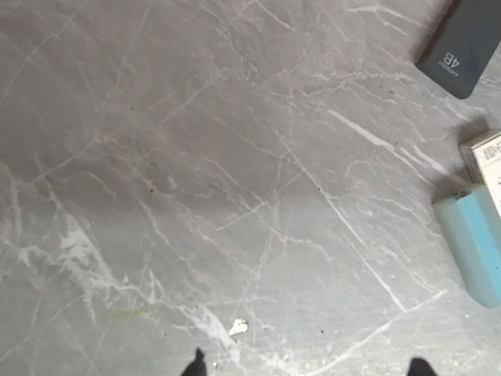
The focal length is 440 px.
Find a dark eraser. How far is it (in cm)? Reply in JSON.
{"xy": [471, 29], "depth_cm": 18.8}
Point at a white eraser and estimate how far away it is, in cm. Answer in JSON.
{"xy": [489, 150], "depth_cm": 18.7}
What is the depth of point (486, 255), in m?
0.183
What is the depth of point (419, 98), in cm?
19.5
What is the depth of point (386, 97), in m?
0.192
